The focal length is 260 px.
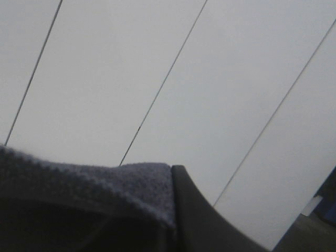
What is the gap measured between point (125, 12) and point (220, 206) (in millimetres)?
789

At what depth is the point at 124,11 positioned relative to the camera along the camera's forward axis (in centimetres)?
70.6

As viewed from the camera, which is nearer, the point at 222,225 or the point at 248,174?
the point at 222,225

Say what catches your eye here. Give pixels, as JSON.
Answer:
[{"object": "towel", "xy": [105, 189]}]

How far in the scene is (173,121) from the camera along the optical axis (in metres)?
0.84

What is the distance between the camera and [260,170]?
1016mm

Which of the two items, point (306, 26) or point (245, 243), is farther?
point (306, 26)

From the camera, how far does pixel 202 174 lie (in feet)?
3.12

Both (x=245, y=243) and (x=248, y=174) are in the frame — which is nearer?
(x=245, y=243)

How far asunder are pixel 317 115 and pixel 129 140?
0.68 meters

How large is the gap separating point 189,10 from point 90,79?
0.34 m

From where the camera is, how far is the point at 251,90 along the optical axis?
0.86m

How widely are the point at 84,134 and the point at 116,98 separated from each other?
0.551ft

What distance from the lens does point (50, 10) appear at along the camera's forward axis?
694 mm

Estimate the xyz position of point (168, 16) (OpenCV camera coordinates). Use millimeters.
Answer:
(0, -276, 729)

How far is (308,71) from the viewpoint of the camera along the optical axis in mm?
890

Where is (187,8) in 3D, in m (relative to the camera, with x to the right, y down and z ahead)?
(0.053, -0.300, 0.729)

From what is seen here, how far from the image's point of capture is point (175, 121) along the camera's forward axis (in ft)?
2.77
